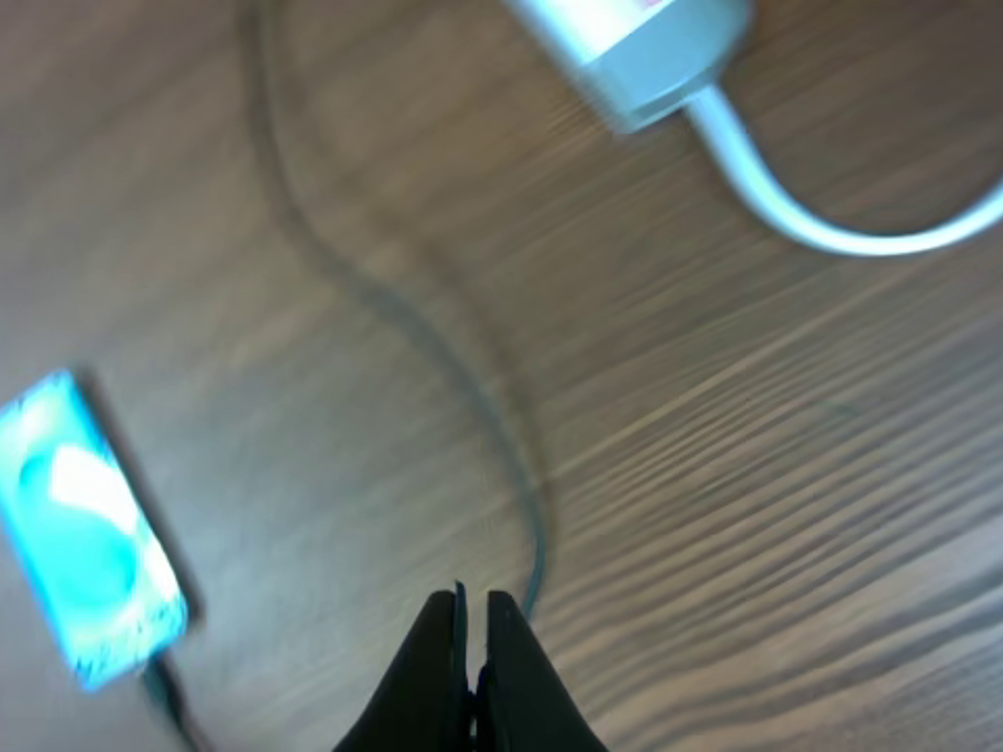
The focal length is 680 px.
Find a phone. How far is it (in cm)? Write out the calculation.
Location: (99, 573)
Edges: (16, 400), (141, 662)
Size in the image = √((141 − 16)² + (662 − 400)²) = 290 px
True size ≈ 14.9 cm
Depth = focal length × true size / size in the image = 680 × 14.9 / 290 = 34.9 cm
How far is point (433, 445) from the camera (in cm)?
31.6
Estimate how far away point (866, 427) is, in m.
0.28
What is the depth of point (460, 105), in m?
0.33
